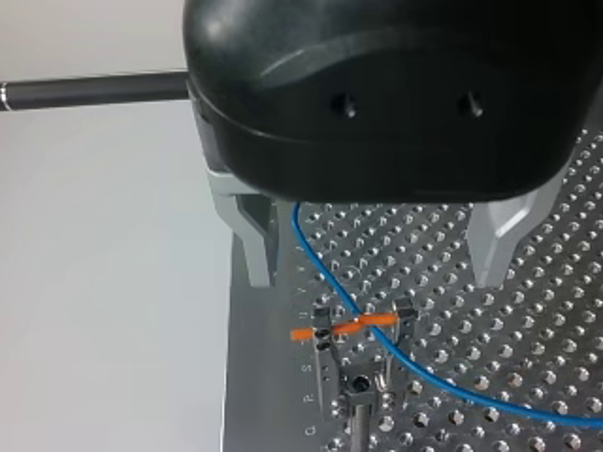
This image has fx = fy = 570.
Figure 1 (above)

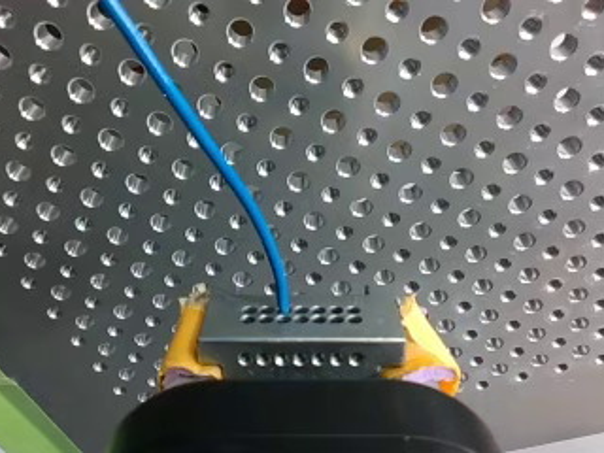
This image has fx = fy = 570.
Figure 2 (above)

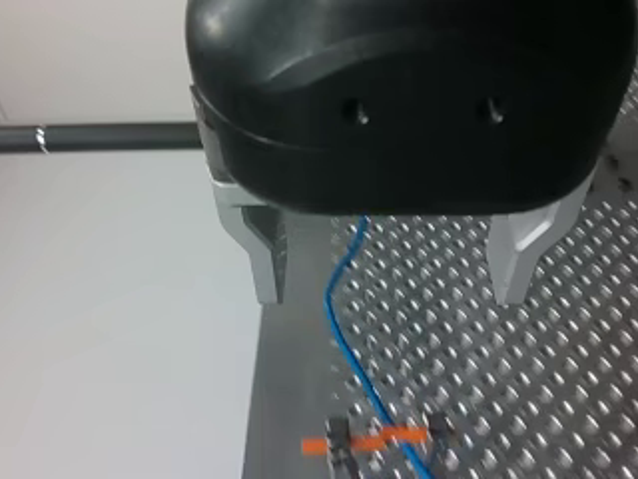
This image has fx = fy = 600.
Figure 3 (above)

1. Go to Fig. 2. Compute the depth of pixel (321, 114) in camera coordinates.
20.7 centimetres.
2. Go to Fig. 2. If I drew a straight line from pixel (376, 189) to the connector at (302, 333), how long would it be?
12.4 centimetres.
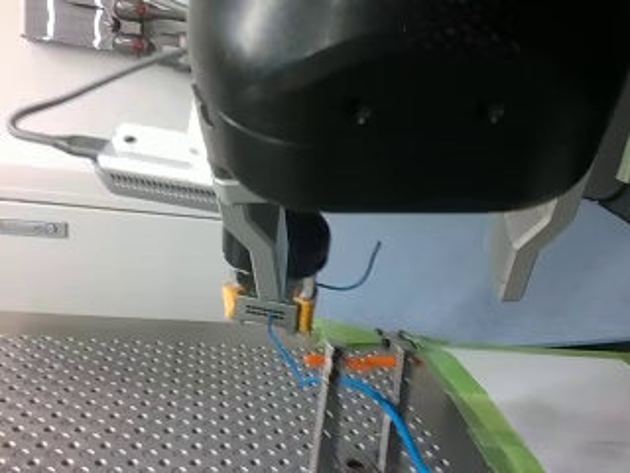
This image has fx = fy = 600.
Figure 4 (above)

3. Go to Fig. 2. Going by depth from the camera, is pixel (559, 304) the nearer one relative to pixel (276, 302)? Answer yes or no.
No.
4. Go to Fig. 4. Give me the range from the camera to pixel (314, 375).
56.0 centimetres.
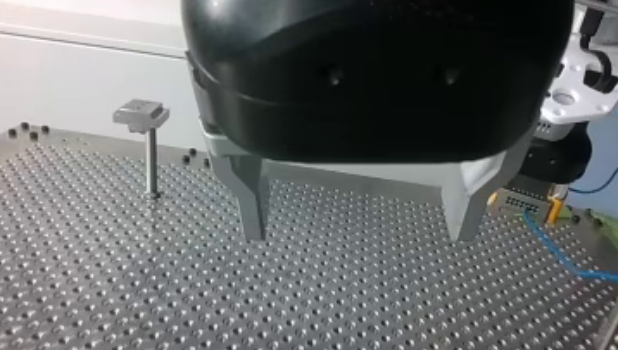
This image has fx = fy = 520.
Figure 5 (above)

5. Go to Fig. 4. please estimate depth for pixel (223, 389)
51.3 centimetres.
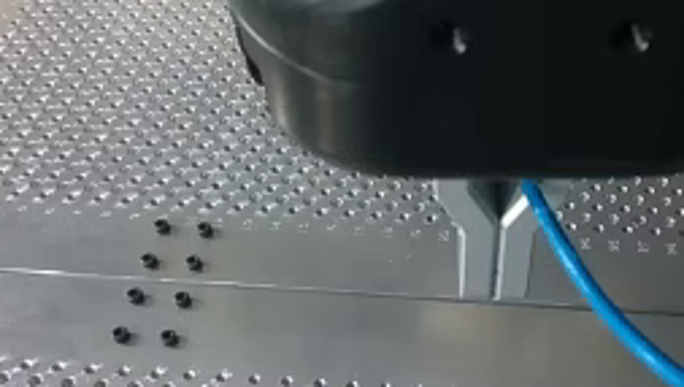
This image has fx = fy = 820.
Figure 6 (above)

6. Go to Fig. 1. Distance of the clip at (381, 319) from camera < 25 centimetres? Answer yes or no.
Yes.
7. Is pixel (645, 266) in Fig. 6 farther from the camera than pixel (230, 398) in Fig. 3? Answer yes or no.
Yes.
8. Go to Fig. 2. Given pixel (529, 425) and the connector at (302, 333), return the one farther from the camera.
Pixel (529, 425).
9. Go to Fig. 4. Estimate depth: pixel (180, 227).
108.4 centimetres.
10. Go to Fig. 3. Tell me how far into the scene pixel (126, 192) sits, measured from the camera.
56.6 centimetres.
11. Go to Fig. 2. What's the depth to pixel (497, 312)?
26.9 centimetres.
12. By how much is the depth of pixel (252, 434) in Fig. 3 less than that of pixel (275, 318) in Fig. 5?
9.3 centimetres.
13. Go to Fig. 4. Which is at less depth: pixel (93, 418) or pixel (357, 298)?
Pixel (93, 418).
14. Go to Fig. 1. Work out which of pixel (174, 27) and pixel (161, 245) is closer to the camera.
Pixel (161, 245).
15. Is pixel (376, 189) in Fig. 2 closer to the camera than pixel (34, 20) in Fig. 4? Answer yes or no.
Yes.
